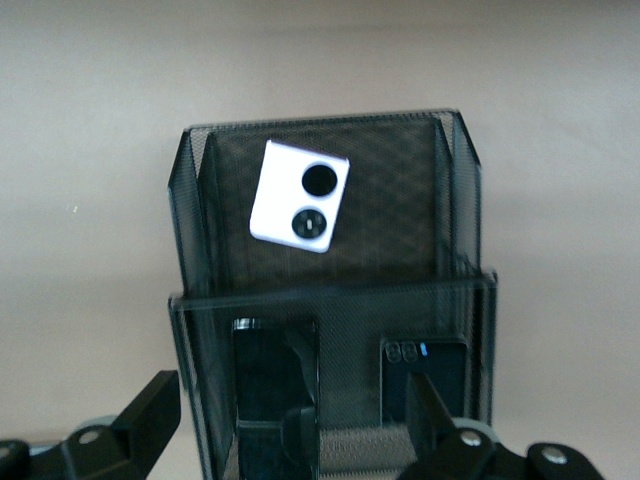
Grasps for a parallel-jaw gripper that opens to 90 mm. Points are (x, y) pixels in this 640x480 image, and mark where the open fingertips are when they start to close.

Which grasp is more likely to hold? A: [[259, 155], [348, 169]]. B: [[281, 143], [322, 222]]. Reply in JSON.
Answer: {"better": "A", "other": "finger_hits_object"}

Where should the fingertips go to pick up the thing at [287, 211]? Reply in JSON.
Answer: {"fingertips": [[254, 187], [341, 207]]}

